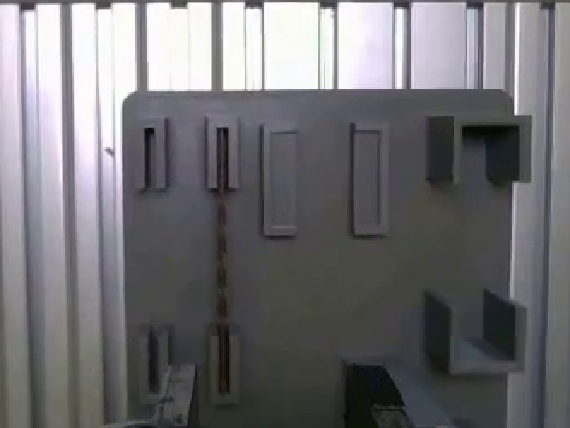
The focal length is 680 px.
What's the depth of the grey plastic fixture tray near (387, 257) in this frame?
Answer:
14.5 in
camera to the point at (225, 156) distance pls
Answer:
13.6 in
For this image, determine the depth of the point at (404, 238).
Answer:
14.5 in
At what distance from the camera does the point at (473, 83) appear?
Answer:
14.7 in
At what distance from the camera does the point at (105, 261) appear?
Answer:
14.1 in
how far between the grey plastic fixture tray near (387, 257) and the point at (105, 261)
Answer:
5.9 in
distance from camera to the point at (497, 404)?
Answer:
15.3 in
